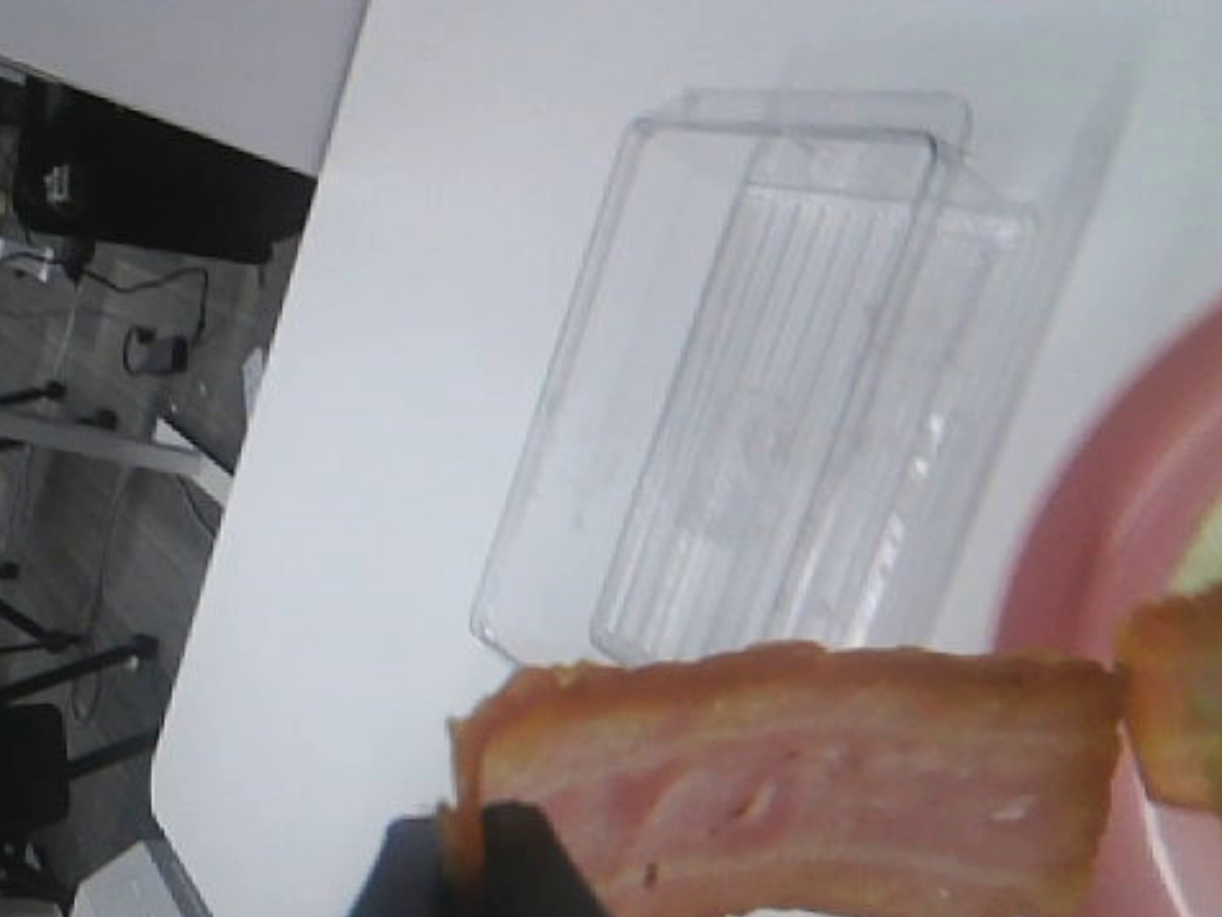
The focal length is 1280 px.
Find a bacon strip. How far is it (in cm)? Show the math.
Position in the image: (1189, 648)
Edge pixels: (1191, 597), (1191, 805)
Span in pixels = 805 − 597 = 208 px
Real span ≈ 4.2 cm
Depth = focal length × real span ÷ span in pixels = 1280 × 4.2 ÷ 208 = 25.8 cm
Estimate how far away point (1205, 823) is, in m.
0.282
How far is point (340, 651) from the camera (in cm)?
62.8
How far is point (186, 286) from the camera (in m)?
2.844
